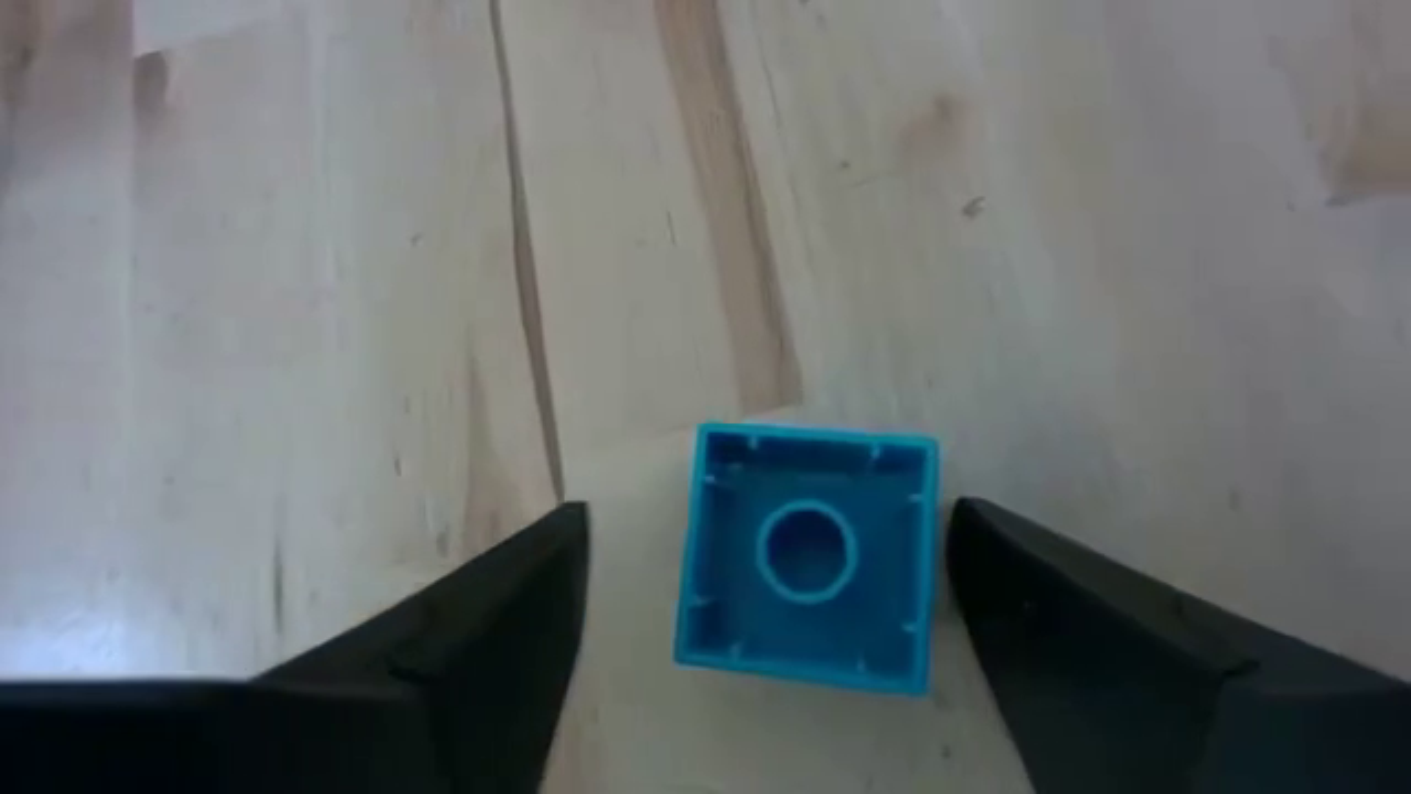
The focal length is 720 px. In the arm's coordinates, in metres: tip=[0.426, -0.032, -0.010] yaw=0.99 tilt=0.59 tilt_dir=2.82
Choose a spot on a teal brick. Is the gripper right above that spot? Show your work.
Teal brick: at (805, 556)
Where the gripper would land: (777, 528)
Offset right in the picture ≈ 0.005 m
Offset up in the picture ≈ -0.005 m
Picture right, in the arm's axes = (cos(yaw), sin(yaw)) = (cos(0.99), sin(0.99)) = (0.549, 0.836)
Picture up, in the arm's axes = (-sin(yaw), cos(yaw)) = (-0.836, 0.549)
Move = offset right · picture right + offset up · picture up = 0.005 · (0.549, 0.836) + (-0.005) · (-0.836, 0.549) = (0.007, 0.001) m
Goal = tip + move = (0.426, -0.032) + (0.007, 0.001) = (0.433, -0.031) m
Distance to move = √(0.007² + 0.001²) = 0.007 m
Lined up (within 0.02 m)? 0.007 < 0.02, so yes
